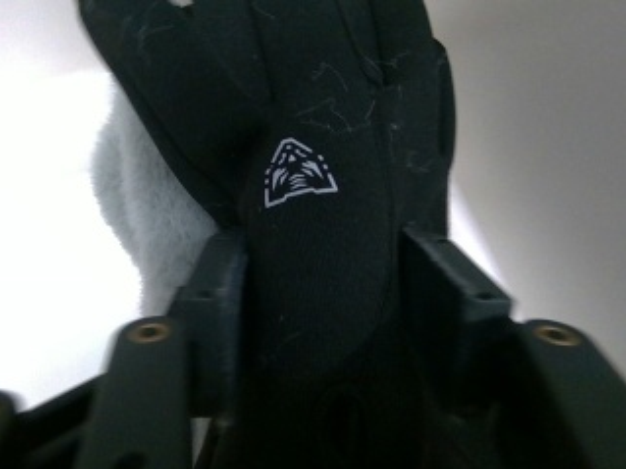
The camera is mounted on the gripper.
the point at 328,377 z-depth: 0.082 metres
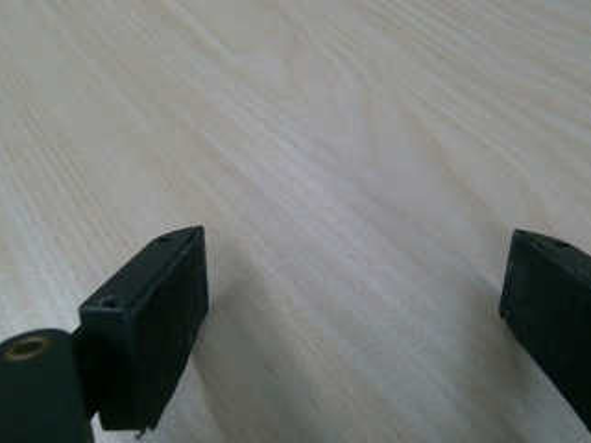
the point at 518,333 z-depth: 0.086 metres
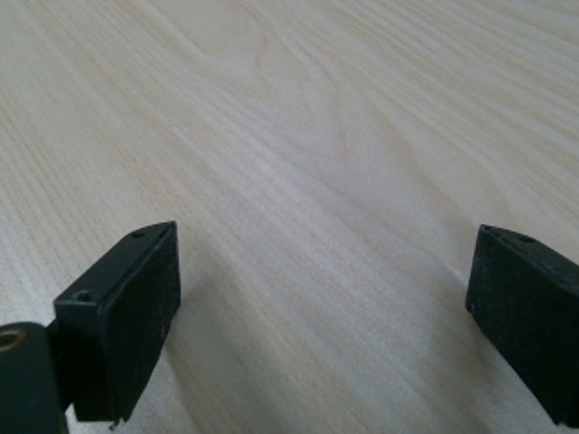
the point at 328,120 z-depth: 0.137 metres
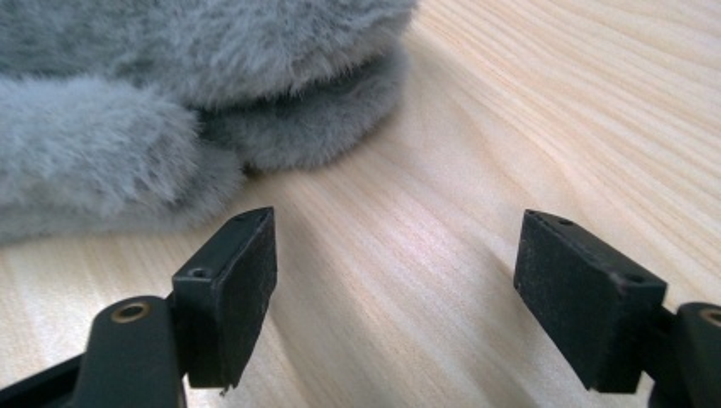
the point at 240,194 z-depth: 0.127 metres
